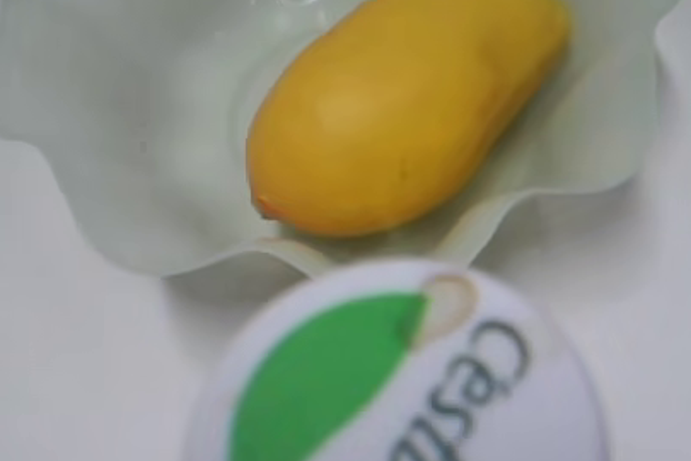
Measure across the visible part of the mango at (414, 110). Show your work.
Real size ≈ 6.1 cm
Endpoints: (343, 20), (469, 180)
Apparent size = sqrt((469 - 343)^2 + (180 - 20)^2) = 204 px
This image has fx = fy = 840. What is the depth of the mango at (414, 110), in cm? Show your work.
Depth = focal length * real size / apparent size = 840 * 6.1 / 204 = 25.1 cm
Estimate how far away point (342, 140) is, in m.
0.236
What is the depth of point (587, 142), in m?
0.250
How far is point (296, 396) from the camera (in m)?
0.069
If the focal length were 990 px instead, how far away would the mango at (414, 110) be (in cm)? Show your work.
Depth = focal length * real size / apparent size = 990 * 6.1 / 204 = 29.6 cm
